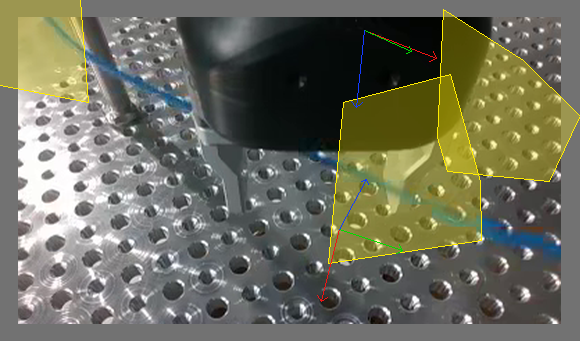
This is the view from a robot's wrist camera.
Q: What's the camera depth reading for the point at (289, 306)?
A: Around 16.7 centimeters.
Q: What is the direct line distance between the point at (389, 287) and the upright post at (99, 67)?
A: Around 16.9 centimeters.
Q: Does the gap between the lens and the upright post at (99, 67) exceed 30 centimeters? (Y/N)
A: N.
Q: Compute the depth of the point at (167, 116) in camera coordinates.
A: Around 23.7 centimeters.
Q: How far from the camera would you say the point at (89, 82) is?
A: Around 25.6 centimeters.
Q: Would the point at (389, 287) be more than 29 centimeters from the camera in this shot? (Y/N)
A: N.
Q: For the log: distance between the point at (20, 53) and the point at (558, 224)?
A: Around 32.5 centimeters.
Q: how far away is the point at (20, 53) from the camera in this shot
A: Around 27.7 centimeters.
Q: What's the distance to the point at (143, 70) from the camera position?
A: Around 26.3 centimeters.
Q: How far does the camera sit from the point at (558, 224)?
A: Around 18.9 centimeters.
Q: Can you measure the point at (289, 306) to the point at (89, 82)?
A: Around 18.4 centimeters.
